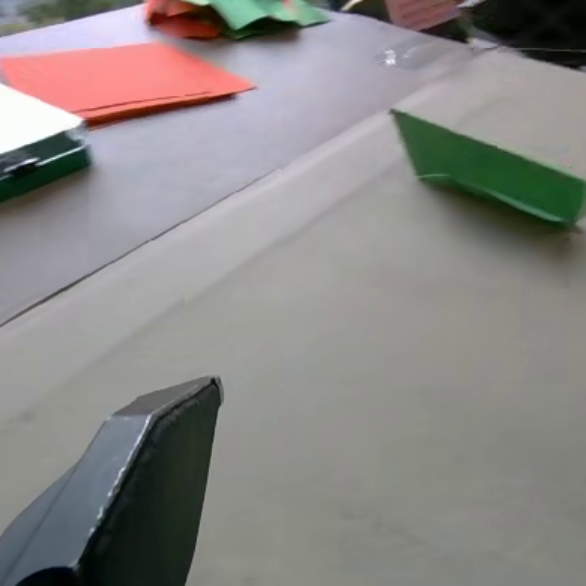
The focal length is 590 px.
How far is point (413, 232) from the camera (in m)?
0.359
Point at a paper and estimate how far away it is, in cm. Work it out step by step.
Position in the image: (453, 158)
Endpoints: (402, 142), (583, 208)
Span in pixels = sqrt((583 - 402)^2 + (208 - 142)^2) = 193 px
True span: about 12.9 cm
Distance from the camera = focal length * true span / span in pixels = 590 * 12.9 / 193 = 39.4 cm
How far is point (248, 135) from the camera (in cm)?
44.0
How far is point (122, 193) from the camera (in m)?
0.367
